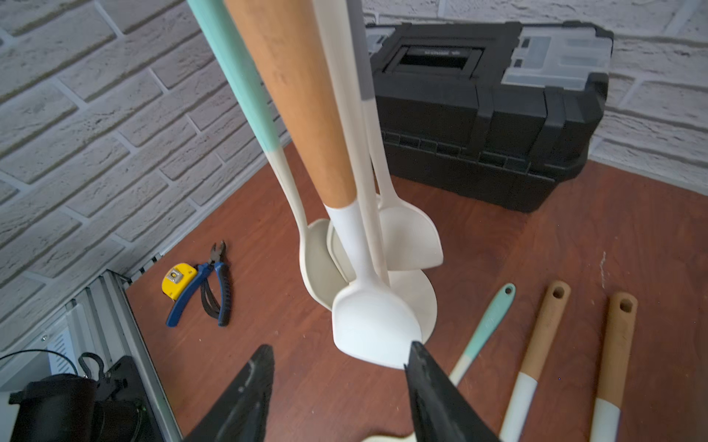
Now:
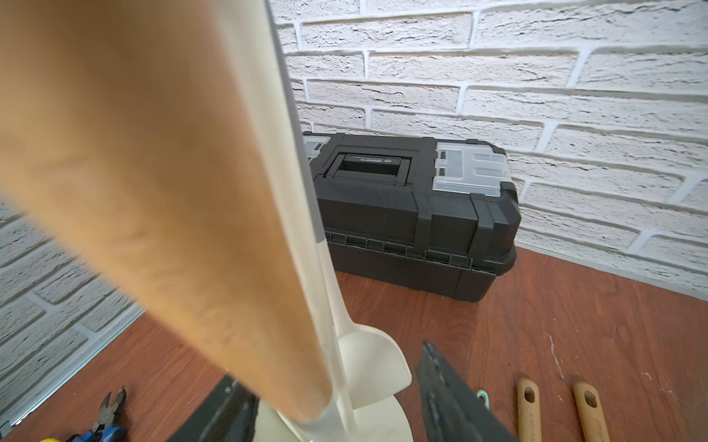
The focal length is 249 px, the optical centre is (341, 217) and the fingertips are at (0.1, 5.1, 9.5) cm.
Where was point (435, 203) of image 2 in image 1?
[499, 99]
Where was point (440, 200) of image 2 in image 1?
[506, 95]
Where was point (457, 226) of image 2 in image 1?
[520, 124]
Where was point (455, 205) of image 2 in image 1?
[522, 101]
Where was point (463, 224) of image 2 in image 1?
[527, 122]
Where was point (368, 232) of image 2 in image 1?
[422, 132]
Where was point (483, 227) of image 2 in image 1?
[551, 125]
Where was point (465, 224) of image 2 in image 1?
[530, 123]
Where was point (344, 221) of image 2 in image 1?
[399, 120]
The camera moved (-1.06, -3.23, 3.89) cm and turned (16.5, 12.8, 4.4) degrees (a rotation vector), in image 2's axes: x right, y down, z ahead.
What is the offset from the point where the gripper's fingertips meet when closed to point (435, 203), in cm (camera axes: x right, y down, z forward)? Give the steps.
Match in image 1: (499, 99)
Lens distortion: small, but non-square pixels can throw off triangulation
Depth: about 31.1 cm
Right of the camera: about 11.7 cm
Down from the camera: about -1.6 cm
From the fingertips = (right, down, depth) - fingertips = (11.7, -1.6, 31.1) - (0.1, 5.1, 9.5) = (11.6, -6.7, 21.6) cm
Between the fingers? no
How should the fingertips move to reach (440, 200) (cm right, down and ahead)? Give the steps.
Match in image 1: (506, 95)
Lens distortion: small, but non-square pixels can throw off triangulation
Depth: about 31.4 cm
Right of the camera: about 12.5 cm
Down from the camera: about -1.9 cm
From the fingertips = (right, down, depth) - fingertips = (12.5, -1.9, 31.4) - (0.1, 5.1, 9.5) = (12.4, -7.0, 21.9) cm
Between the fingers? no
